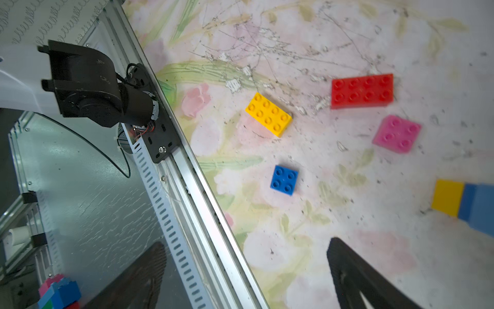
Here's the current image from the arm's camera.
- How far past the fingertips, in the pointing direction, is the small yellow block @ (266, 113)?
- 183 mm
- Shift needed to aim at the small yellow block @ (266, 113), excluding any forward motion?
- right by 29 mm, up by 22 mm
